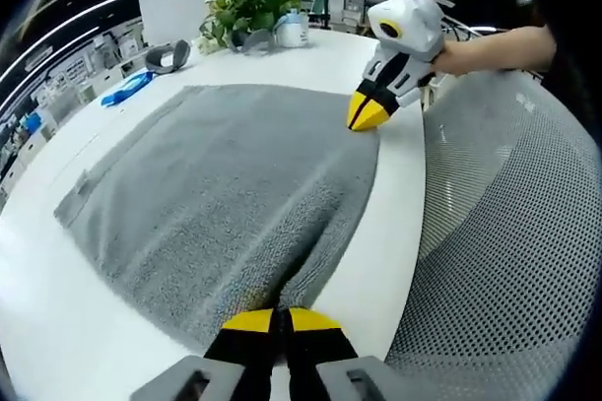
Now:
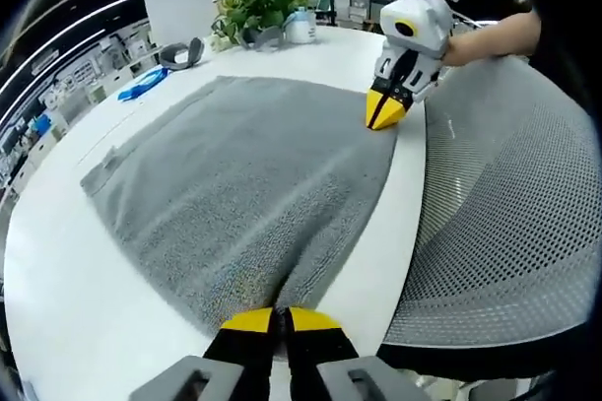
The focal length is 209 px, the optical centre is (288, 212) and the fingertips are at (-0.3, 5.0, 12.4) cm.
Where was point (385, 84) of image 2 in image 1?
[371, 86]
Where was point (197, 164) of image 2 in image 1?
[179, 181]
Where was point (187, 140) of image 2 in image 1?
[163, 156]
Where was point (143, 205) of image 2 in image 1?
[126, 233]
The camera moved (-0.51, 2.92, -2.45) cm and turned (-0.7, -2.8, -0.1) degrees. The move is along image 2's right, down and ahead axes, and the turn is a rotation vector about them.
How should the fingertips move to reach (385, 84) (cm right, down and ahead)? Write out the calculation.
Same point in image 1: (371, 86)
Lens distortion: too large to triangulate
Estimated depth ≈ 19.8 cm
Right of the camera ≈ 11.8 cm
Down from the camera ≈ -15.6 cm
Offset = (right, down, depth) - fingertips = (11.8, -15.6, 19.8) - (-0.3, 5.0, 12.4) = (12.1, -20.6, 7.4) cm
Would closing now pinch that exact spot? no
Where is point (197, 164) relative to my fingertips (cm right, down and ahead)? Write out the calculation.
Same point in image 1: (179, 181)
Lens distortion: too large to triangulate
Estimated depth ≈ 20.3 cm
Right of the camera ≈ -9.7 cm
Down from the camera ≈ -5.2 cm
Offset = (right, down, depth) - fingertips = (-9.7, -5.2, 20.3) - (-0.3, 5.0, 12.4) = (-9.4, -10.2, 7.9) cm
Would closing now pinch that exact spot? no
